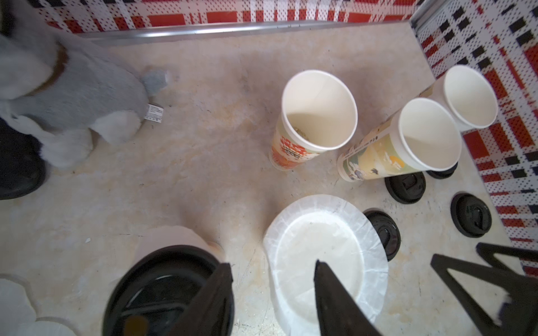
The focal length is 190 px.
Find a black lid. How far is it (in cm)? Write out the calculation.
Location: (469, 211)
Edge pixels: (455, 226), (484, 203)
Size in the image = √((484 − 455)² + (226 − 203)²) = 37 px
Physical size ≈ 8.4 cm
Distance from the camera = focal length × physical size ÷ size in the image = 190 × 8.4 ÷ 37 = 43.1 cm
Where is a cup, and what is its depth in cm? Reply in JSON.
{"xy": [327, 98], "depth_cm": 24.0}
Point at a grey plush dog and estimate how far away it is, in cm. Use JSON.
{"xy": [70, 90], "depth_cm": 22.0}
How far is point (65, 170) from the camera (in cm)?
29.3
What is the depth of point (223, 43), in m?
0.400
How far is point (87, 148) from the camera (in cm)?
28.6
